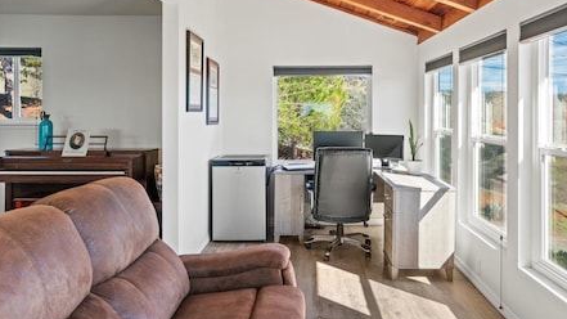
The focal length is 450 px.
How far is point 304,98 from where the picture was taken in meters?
5.47

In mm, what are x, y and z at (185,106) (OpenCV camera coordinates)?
(-773, -431, 3632)

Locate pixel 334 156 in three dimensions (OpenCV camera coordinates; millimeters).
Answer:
(488, -33, 4179)

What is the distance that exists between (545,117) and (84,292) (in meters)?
2.57

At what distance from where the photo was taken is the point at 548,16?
2286 mm

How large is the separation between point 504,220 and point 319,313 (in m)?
1.50

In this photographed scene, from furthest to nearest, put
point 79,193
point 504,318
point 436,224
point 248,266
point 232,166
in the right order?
point 232,166 > point 436,224 > point 504,318 > point 248,266 > point 79,193

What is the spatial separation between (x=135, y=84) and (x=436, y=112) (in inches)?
131

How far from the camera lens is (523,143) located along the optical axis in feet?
8.84

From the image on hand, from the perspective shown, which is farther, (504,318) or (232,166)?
(232,166)

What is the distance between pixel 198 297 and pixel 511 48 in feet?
7.87

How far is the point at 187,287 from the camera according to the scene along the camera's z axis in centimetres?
222

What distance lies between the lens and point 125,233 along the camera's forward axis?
1.91m

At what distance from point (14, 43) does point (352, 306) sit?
442 cm

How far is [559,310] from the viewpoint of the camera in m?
2.28

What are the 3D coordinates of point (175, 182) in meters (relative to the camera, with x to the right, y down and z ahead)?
(-0.81, 0.16, 3.49)

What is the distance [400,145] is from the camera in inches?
187

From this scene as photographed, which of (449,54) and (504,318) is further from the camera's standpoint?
(449,54)

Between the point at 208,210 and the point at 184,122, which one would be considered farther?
the point at 208,210

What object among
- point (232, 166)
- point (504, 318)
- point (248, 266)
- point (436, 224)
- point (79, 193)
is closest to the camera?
point (79, 193)

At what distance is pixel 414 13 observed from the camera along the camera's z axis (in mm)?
4448

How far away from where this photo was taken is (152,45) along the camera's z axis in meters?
4.97

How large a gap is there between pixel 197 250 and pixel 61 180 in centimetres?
132
